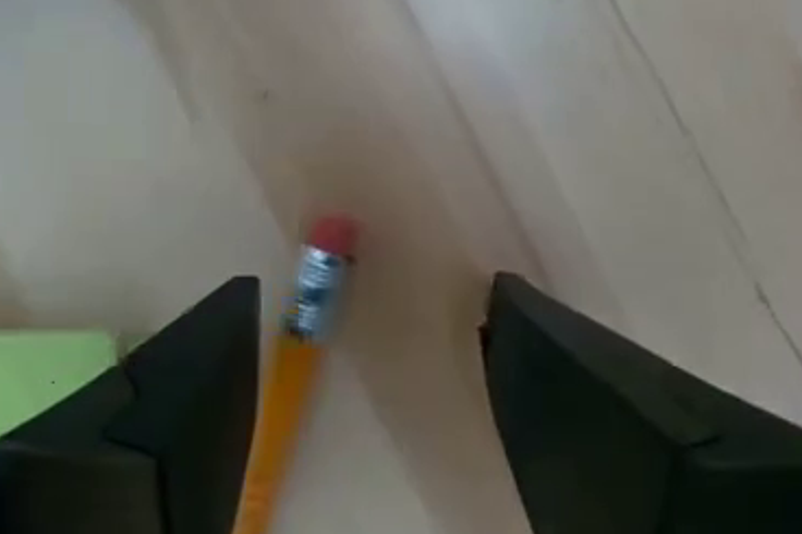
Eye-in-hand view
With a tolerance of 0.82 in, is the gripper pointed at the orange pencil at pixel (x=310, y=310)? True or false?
True.
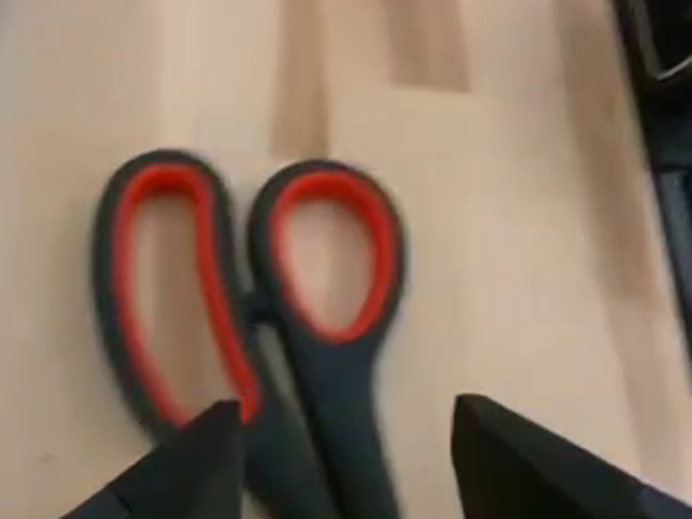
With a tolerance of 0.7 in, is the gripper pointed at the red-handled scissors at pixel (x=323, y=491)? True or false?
False.
